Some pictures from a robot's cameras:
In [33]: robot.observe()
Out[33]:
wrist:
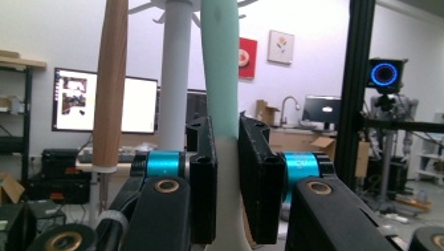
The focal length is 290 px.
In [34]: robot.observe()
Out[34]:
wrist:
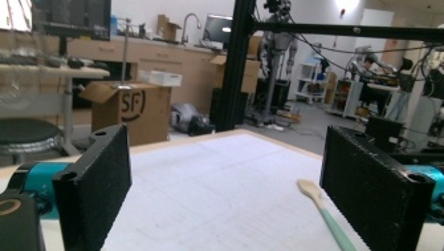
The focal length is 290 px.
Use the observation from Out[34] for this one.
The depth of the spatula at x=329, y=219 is 0.40 m.
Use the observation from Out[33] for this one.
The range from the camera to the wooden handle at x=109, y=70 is 0.17 m.
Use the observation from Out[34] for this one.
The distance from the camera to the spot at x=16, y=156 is 1.09 m.
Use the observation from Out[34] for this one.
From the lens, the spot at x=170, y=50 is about 3.03 m away.
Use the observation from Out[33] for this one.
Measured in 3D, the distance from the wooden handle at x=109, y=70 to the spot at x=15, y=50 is 3.02 m.
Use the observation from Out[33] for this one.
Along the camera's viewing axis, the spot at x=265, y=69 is 3.63 m out.
